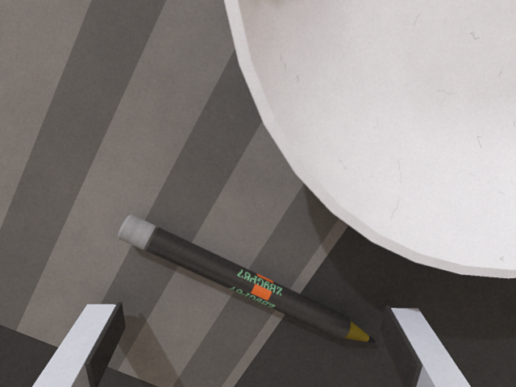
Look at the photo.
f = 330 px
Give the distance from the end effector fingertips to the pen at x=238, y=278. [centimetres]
About 2 centimeters
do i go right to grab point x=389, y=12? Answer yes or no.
Yes
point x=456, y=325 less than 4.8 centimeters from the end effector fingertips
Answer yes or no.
No
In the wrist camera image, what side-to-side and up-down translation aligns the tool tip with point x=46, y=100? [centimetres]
7 centimeters left, 9 centimeters up
